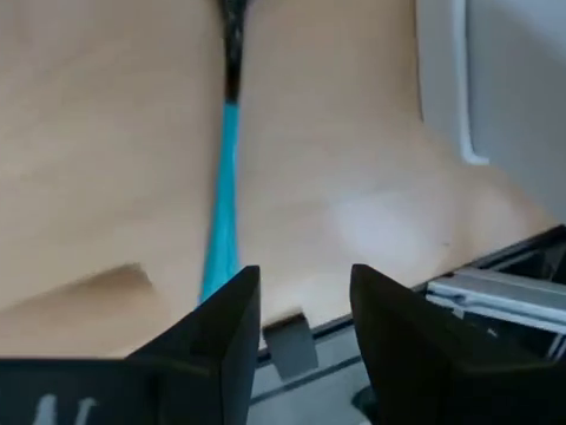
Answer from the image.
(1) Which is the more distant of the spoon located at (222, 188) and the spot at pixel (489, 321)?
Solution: The spot at pixel (489, 321) lies farther out.
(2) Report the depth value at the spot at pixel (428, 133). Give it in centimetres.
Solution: That's 16.7 centimetres.
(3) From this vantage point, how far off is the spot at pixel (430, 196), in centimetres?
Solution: Depth: 19.1 centimetres.
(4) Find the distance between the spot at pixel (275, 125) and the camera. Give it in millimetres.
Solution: It's 139 millimetres away.
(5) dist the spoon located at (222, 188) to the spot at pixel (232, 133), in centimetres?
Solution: Straight line: 2.2 centimetres.
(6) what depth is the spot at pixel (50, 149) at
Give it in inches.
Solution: Roughly 4.6 inches from the viewpoint.
